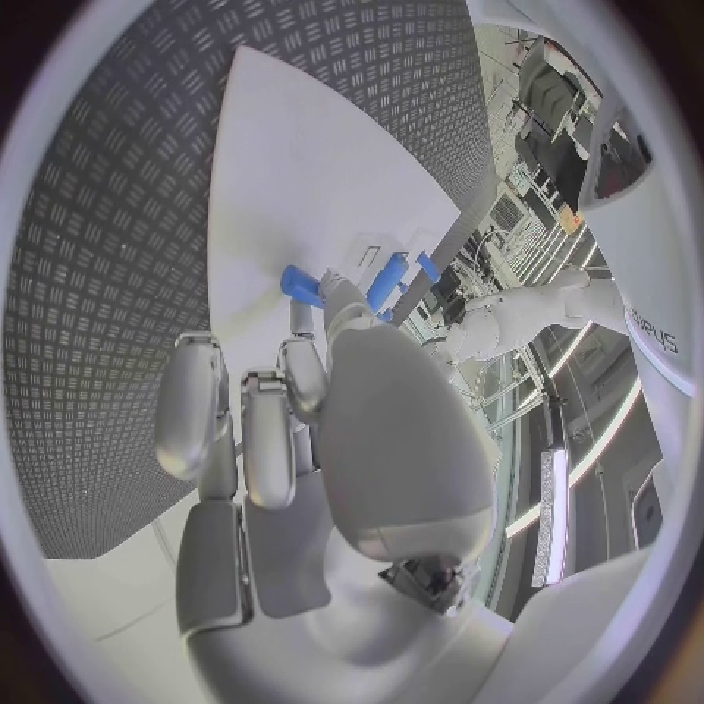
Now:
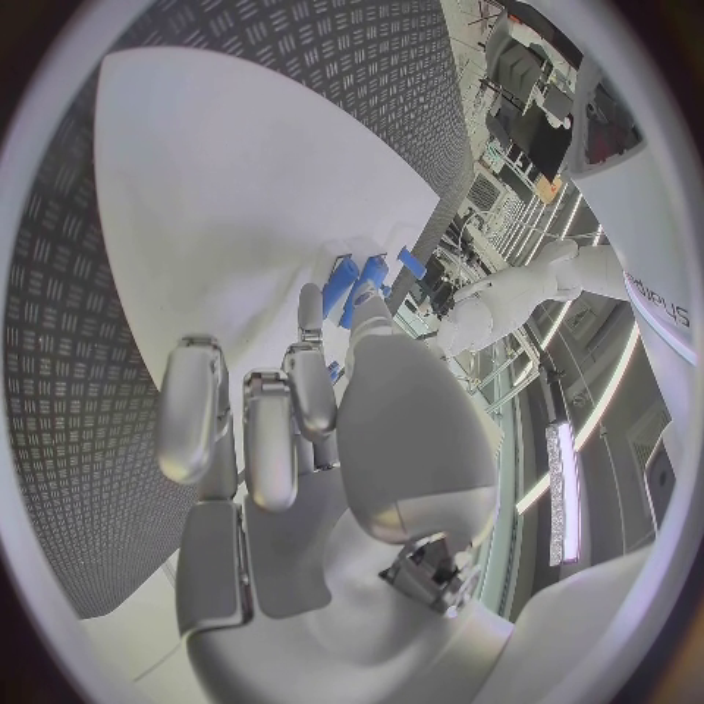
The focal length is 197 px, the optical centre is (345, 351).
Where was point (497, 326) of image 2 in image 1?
[504, 340]
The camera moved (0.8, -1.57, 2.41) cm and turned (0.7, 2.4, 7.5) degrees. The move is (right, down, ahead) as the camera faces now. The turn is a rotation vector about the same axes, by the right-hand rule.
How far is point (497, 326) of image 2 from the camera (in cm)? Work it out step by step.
Match in image 1: (504, 340)
Lens distortion: too large to triangulate
Estimated depth ≈ 33.0 cm
